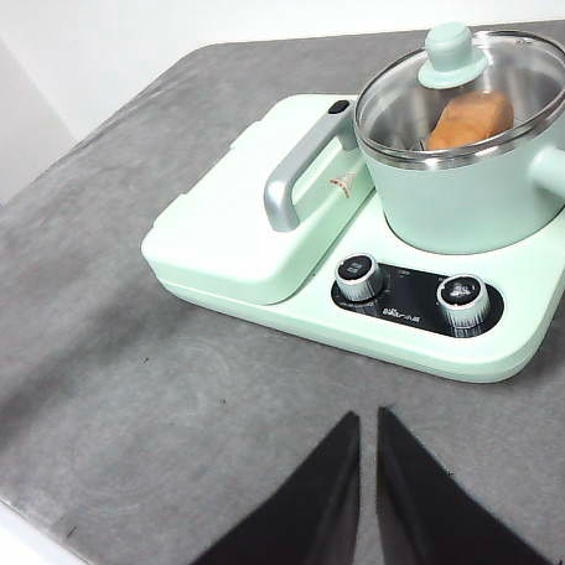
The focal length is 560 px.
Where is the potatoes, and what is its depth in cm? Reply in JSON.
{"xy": [470, 122], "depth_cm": 38.2}
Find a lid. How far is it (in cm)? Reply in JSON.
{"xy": [467, 93], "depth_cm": 39.8}
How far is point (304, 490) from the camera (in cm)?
8.7
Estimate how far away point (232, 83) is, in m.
0.904
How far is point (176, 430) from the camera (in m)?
0.455
